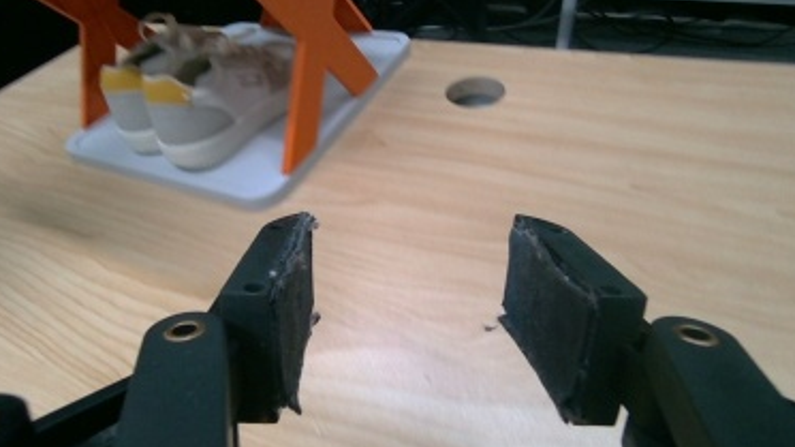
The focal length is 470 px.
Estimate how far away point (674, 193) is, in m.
0.283
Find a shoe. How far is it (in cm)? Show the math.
Pixel: (221, 99)
Edge pixels: (205, 55), (247, 139)
Apparent span = sqrt((247 - 205)^2 + (139 - 55)^2) = 94 px
Actual span ≈ 6.6 cm
Depth = focal length * actual span / apparent span = 470 * 6.6 / 94 = 33.0 cm
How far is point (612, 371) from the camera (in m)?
0.076
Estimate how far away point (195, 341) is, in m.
0.068
